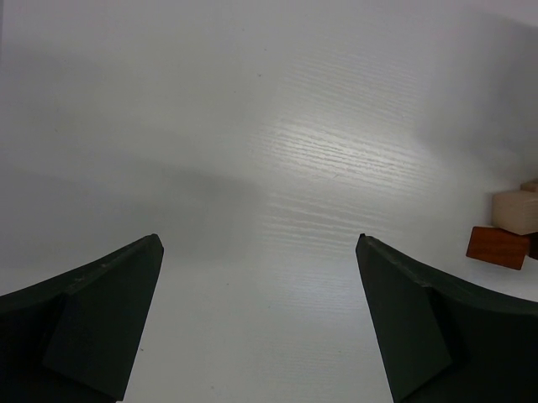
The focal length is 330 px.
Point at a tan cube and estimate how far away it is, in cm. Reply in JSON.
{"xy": [514, 210], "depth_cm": 27.4}
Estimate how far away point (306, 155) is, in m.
0.25
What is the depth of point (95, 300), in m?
0.09
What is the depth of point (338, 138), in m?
0.25
